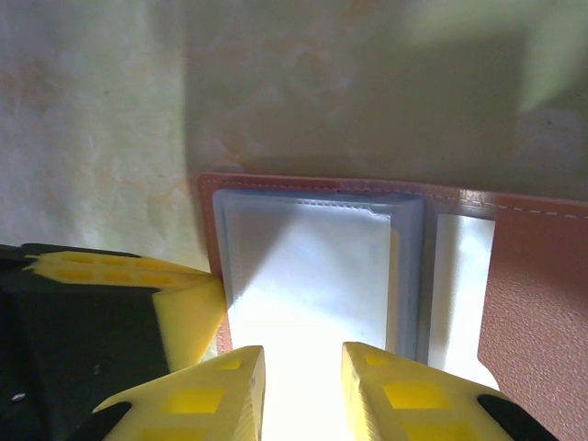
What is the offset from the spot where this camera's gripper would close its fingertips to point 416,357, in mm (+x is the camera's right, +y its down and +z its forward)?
(34, 4, 14)

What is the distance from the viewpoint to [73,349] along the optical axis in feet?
0.311

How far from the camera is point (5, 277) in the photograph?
98 millimetres

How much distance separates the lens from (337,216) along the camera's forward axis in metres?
0.097

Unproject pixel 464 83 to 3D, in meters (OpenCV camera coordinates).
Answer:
(0.040, -0.033, 0.084)

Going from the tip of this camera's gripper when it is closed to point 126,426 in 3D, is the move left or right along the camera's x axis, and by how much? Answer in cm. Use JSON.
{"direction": "left", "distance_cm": 2.9}

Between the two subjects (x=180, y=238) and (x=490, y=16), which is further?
(x=180, y=238)

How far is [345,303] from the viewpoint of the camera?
104 millimetres

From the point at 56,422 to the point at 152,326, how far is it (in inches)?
1.30

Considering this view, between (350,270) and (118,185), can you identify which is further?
(118,185)

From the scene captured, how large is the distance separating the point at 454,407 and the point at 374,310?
0.040 meters

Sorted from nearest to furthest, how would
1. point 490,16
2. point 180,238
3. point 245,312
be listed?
point 490,16
point 245,312
point 180,238

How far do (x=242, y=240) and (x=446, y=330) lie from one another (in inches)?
2.66

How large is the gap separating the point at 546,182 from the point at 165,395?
9.3cm

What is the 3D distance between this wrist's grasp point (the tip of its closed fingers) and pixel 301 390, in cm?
4.2

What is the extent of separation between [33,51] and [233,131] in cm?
12.8

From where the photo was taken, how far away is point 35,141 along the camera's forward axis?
0.196 m

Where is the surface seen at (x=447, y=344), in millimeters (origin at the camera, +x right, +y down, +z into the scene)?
(42, 35, 100)

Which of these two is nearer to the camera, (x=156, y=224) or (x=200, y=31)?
(x=200, y=31)

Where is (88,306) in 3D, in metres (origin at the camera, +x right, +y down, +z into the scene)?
(-0.056, 0.023, 0.096)

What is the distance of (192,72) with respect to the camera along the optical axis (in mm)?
125

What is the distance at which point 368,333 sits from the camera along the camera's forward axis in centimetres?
10.3

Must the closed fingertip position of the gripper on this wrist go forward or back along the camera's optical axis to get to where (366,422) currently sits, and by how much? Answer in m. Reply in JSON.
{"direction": "back", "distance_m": 0.029}

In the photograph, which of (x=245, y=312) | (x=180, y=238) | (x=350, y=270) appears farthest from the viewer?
(x=180, y=238)

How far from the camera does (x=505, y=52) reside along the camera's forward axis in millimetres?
78

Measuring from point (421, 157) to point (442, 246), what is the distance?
0.024 meters

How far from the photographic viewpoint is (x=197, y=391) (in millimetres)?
71
